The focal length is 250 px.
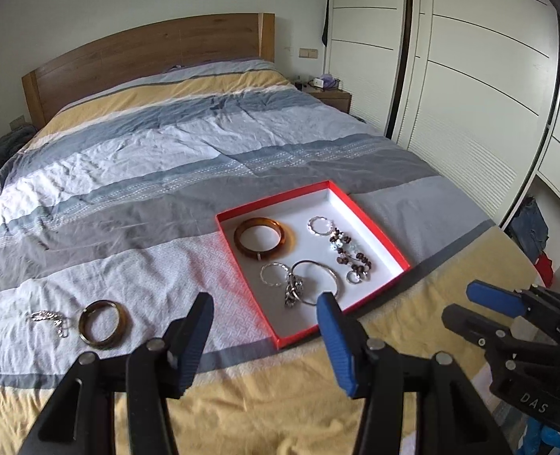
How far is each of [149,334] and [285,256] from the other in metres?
0.213

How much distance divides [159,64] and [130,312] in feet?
5.330

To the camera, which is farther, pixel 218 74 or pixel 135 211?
pixel 218 74

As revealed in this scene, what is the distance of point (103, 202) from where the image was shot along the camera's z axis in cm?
42.5

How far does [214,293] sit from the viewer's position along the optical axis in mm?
297

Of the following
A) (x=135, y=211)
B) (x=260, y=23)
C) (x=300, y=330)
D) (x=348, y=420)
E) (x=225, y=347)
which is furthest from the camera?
(x=260, y=23)

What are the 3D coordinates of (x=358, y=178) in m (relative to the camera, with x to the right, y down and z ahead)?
(0.170, -0.105, 0.502)

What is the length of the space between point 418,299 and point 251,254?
249 mm

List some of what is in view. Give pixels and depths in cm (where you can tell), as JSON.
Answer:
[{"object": "beaded bracelet", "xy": [349, 250]}, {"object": "amber bangle", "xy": [238, 240]}, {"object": "red box", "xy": [273, 200], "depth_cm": 38.7}, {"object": "thin silver bangle", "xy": [335, 280]}]

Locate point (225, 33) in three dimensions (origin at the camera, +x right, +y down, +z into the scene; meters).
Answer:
(-0.345, -1.323, 1.245)

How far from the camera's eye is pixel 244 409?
19.7 centimetres

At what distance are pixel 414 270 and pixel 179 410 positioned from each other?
365mm

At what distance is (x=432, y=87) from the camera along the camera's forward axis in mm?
988

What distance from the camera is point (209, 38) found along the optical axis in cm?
122.6

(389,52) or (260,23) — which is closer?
(389,52)

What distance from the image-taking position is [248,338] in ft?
0.858

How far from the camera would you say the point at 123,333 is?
238mm

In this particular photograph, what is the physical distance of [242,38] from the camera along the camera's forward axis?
4.294 ft
